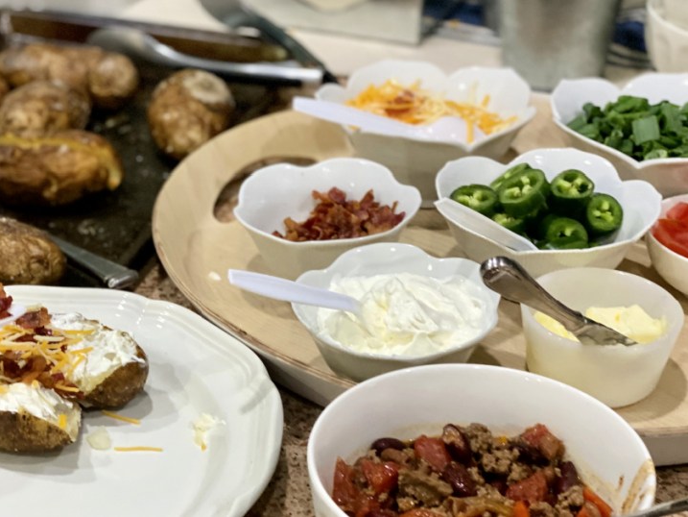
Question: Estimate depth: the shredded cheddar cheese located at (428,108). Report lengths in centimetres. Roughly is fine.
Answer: 94 cm

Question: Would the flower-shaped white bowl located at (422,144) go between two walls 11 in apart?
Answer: Yep

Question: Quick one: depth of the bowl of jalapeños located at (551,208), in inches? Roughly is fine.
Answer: 32 in

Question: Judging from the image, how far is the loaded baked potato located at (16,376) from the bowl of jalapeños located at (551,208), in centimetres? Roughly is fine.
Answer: 32 cm

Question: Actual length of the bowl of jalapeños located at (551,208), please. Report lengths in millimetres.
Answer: 122 mm

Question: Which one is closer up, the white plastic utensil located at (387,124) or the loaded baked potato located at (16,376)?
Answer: The loaded baked potato

